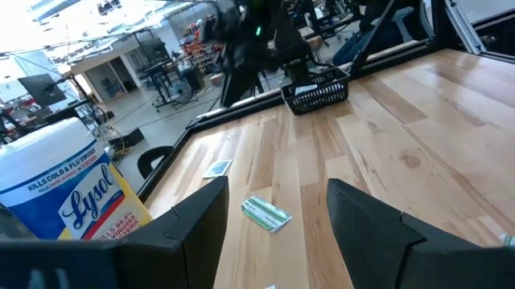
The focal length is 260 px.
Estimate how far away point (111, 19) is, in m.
4.364
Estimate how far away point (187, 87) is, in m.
4.489
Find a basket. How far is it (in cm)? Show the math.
Pixel: (330, 93)
Endpoints: (287, 101), (347, 80)
Size in the image = sqrt((347 - 287)^2 + (101 - 80)^2) = 64 px
True size: about 15.3 cm
Depth = focal length * true size / size in the image = 260 * 15.3 / 64 = 62.2 cm
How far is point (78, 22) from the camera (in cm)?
420.2
